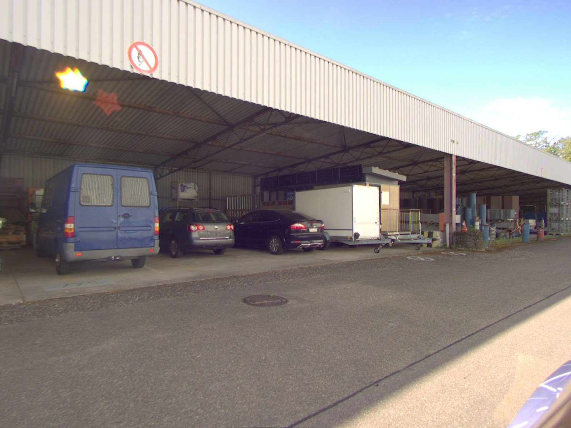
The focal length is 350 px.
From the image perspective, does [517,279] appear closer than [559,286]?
No

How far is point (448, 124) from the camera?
14865mm

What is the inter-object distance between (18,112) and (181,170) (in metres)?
10.6

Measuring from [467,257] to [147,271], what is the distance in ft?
33.0

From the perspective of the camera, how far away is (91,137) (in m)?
15.3

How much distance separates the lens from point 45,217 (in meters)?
8.63

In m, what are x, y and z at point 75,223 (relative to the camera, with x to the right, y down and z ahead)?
(-4.12, 0.17, 6.74)

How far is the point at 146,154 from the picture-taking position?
18.8m

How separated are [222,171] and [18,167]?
453 inches

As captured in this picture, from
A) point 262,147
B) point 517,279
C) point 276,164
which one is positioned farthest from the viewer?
point 276,164

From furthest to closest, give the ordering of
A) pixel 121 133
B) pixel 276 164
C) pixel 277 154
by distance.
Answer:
pixel 276 164, pixel 277 154, pixel 121 133

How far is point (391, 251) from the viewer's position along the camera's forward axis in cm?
1293

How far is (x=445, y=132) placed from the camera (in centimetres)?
1472

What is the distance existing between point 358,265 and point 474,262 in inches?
152

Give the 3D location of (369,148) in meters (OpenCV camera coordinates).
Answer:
(4.86, -3.67, 20.90)

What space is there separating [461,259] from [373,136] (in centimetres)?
899

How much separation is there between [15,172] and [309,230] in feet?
49.0

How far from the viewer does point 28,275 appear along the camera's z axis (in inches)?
286

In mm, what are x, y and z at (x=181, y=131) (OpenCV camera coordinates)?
(-4633, -3527, 15474)

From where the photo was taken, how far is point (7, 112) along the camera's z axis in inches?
440

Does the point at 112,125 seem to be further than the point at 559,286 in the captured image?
Yes

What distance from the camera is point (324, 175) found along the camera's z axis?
16.4 metres

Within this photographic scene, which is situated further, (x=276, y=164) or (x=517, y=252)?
(x=276, y=164)
